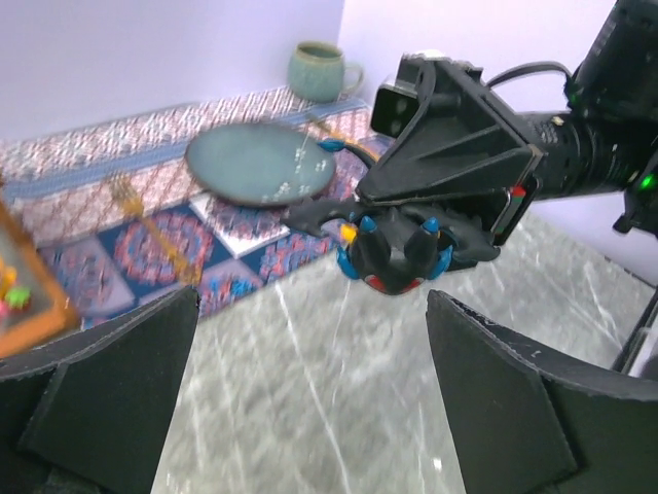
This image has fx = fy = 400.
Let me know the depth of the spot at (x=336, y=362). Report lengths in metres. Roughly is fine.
0.39 metres

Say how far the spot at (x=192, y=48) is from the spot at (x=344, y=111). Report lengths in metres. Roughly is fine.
0.28 metres

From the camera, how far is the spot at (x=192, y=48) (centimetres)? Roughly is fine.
65 centimetres

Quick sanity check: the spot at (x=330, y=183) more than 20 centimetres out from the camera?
yes

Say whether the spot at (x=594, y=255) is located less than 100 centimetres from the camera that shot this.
yes

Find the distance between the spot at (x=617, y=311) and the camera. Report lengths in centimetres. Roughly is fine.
51 centimetres

